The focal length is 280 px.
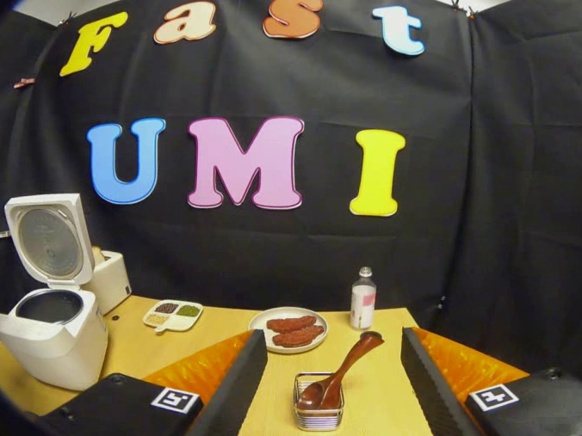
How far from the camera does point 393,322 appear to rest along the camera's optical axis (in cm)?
66.5

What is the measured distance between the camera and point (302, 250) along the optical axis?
888 mm

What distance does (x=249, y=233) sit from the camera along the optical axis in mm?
875

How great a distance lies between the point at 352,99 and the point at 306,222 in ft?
1.56

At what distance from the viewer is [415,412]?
33.7 cm

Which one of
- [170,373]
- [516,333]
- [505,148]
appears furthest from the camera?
[505,148]

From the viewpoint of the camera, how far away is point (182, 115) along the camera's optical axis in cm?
80.1

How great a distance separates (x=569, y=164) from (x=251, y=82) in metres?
1.00

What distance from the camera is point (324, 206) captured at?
86.3 cm

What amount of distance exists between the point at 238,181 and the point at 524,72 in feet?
3.48

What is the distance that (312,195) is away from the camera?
857mm

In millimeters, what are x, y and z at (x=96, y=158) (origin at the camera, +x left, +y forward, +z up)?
(719, 807, 230)

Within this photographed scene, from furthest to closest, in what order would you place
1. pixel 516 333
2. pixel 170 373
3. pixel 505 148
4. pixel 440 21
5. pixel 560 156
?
pixel 440 21, pixel 505 148, pixel 516 333, pixel 560 156, pixel 170 373

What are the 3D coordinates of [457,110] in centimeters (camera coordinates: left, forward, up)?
(-60.2, 82.3, 45.6)

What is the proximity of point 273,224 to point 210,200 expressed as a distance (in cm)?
21.7

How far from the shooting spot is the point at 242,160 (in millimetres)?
830

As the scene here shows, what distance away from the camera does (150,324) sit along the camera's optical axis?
0.65 m

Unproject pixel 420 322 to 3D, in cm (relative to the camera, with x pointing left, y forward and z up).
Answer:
(-50.3, 95.8, -48.8)

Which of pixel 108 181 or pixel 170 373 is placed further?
pixel 108 181

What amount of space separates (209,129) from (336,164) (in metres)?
0.42

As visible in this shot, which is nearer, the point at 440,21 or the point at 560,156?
the point at 560,156

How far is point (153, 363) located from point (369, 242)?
760mm

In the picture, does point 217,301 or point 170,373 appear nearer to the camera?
point 170,373
